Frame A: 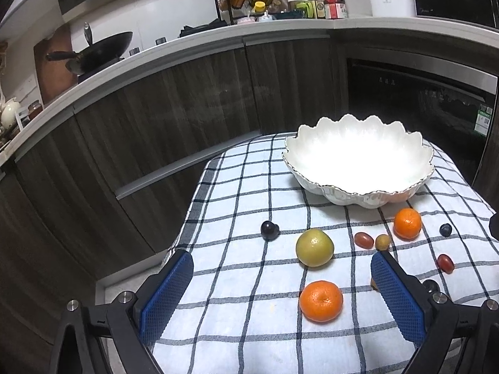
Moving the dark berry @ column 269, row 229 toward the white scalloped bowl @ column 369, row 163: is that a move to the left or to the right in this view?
Right
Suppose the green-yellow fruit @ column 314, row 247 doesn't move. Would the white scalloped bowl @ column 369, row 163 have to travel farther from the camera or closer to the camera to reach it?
Closer
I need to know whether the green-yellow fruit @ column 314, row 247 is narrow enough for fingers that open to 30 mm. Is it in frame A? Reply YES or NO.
NO
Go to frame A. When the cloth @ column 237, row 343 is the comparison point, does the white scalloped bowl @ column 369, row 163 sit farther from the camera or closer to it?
Farther
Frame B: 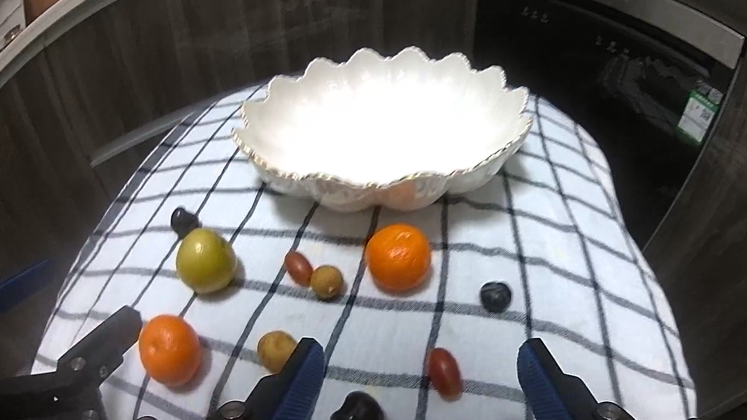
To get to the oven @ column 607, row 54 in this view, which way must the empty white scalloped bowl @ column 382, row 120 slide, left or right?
Right
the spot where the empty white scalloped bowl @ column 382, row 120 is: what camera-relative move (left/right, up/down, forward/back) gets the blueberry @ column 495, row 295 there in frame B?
Left 94 mm, up 185 mm, forward 161 mm
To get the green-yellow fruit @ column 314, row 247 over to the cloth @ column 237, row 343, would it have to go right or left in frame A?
Left
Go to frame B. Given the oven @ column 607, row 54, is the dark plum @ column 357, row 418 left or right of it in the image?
Left
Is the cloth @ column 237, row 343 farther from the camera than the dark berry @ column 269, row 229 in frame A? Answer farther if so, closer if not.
Closer
